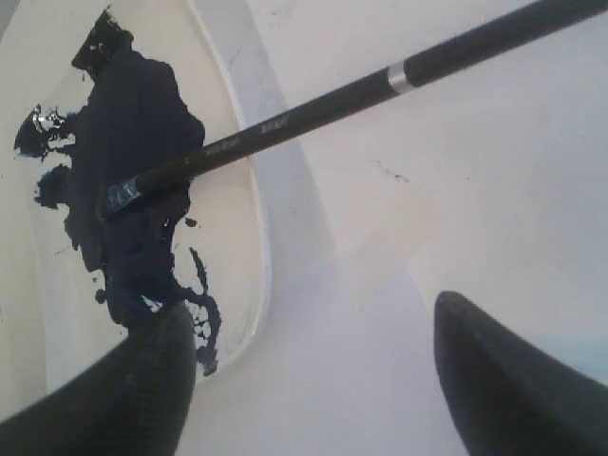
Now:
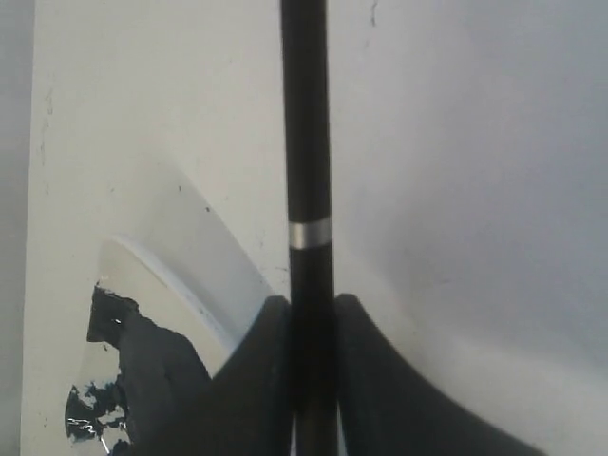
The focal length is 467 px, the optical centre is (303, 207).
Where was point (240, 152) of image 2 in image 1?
out of view
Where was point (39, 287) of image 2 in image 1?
[20, 46]
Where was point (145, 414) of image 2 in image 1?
[105, 138]
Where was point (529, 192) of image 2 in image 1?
out of view
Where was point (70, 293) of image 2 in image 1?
[57, 47]
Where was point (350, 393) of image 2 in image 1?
on the gripper
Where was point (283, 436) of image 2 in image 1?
on the gripper
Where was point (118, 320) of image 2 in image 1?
[110, 56]
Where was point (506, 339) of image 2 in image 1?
[407, 42]
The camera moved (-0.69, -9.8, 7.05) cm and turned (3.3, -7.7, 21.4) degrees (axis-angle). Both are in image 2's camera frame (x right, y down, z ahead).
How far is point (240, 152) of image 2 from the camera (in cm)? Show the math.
Match in image 1: out of view, so can't triangulate
Depth by eye ≈ 16.8 cm
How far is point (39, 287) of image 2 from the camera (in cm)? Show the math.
Match in image 1: (20, 46)
Lens distortion: small
With the camera's turn undone = (20, 46) rotated by (-3.3, 7.7, -21.4) degrees = (71, 179)
Shift in y = 179 - 287 = -108 px
Pixels from centre = 179 - 207 = -28 px
Depth = (focal length · move down - pixels from centre · move ahead) / shift = (467 · (-9.8) - (-28) · 7.05) / (-108) = (-4576.6 - (-197.4)) / (-108) = -4379.2 / (-108) = 40.5 cm
